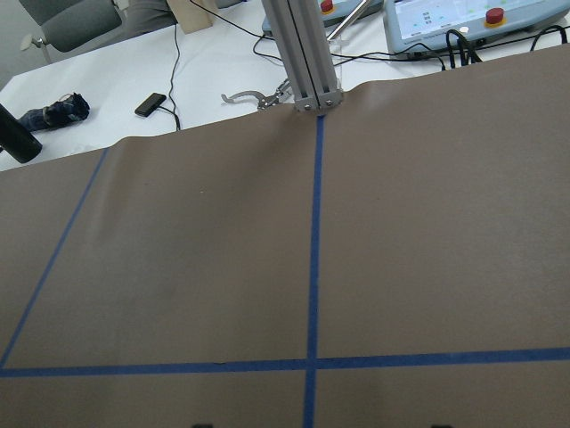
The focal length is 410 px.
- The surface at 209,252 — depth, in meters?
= 0.516
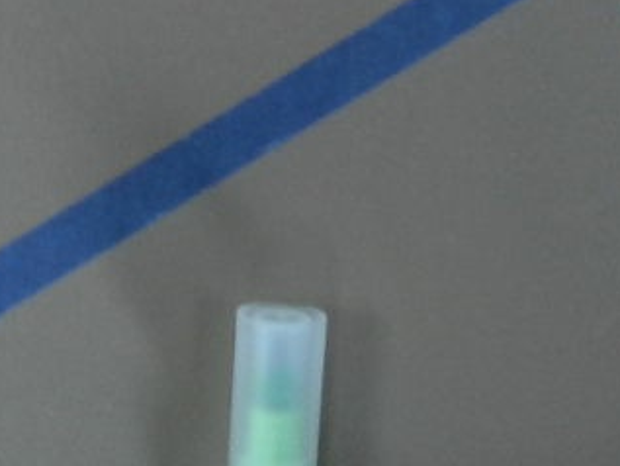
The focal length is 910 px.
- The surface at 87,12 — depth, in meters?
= 0.156
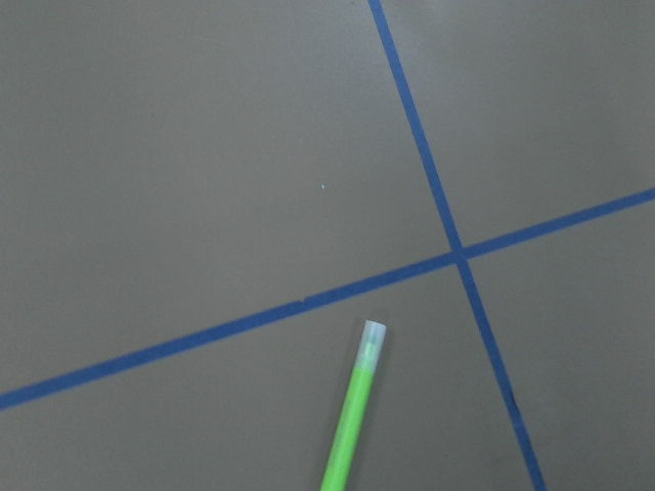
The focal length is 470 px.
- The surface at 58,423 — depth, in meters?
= 0.315
